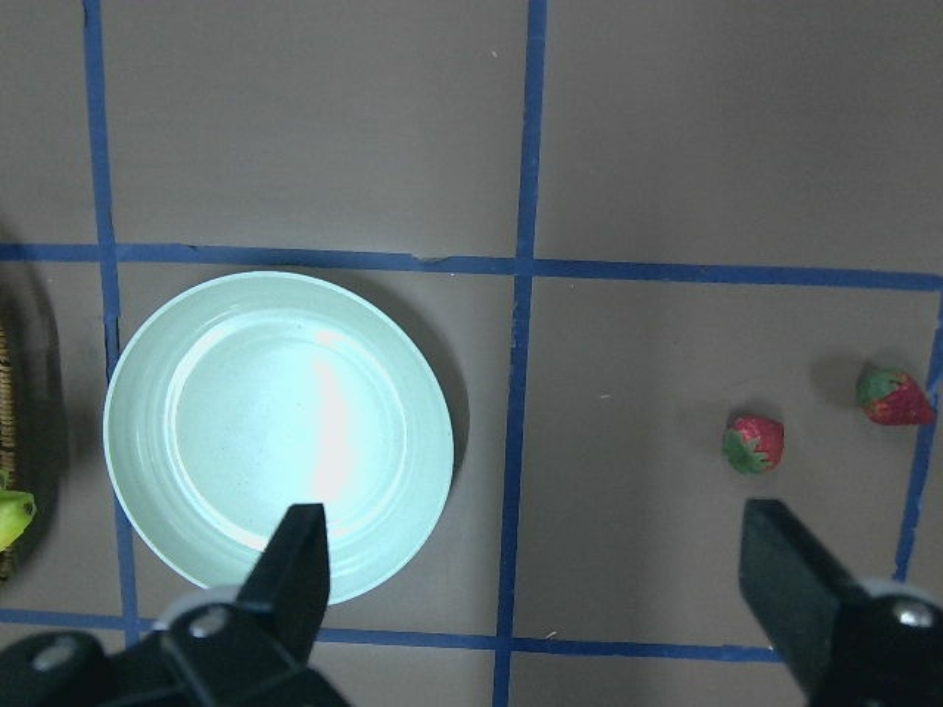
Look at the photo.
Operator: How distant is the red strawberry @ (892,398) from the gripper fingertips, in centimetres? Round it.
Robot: 30 cm in a straight line.
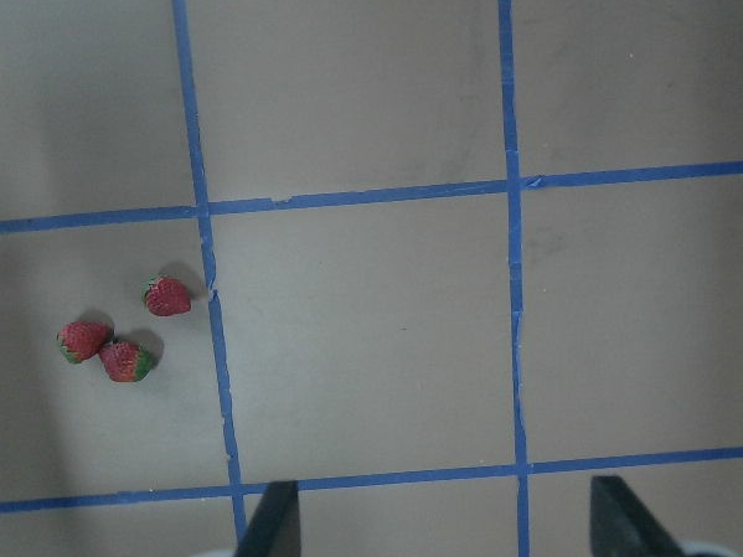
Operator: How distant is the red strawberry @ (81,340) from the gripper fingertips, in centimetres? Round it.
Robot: 38 cm in a straight line.
